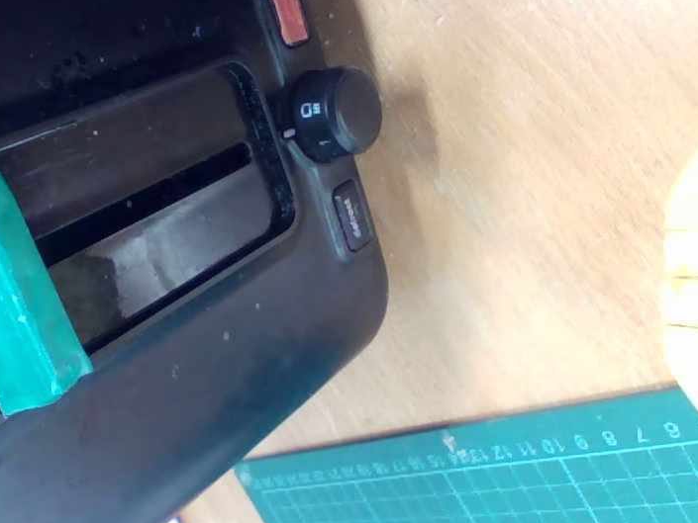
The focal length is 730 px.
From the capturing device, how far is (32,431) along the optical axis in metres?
0.187

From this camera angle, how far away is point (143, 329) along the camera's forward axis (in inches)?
8.44

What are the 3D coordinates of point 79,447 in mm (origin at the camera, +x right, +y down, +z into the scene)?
(-75, 52, 198)

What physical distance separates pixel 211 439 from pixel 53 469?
5.8 centimetres

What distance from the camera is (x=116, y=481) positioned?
20.9 centimetres

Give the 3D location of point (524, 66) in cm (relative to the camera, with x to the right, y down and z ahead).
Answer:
(6.3, -7.1, 28.3)

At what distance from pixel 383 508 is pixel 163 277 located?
0.842 ft

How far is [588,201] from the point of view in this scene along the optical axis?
0.289 metres

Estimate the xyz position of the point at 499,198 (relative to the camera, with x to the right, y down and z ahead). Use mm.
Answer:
(60, -25, 310)

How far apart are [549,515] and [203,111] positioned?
248 millimetres

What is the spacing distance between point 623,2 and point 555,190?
0.069m

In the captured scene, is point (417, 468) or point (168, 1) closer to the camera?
point (168, 1)

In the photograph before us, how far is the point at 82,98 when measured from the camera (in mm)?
206

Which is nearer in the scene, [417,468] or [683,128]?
[683,128]

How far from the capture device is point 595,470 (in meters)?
0.333

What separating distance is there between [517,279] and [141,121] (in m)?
0.173

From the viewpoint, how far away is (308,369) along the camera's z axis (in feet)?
0.909

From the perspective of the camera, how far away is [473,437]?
1.205ft

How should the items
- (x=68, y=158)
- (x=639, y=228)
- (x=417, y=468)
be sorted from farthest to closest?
(x=417, y=468)
(x=639, y=228)
(x=68, y=158)

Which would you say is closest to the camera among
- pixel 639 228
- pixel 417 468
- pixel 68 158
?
pixel 68 158

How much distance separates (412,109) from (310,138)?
63mm

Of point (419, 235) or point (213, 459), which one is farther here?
point (419, 235)

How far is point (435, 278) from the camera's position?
0.344 meters
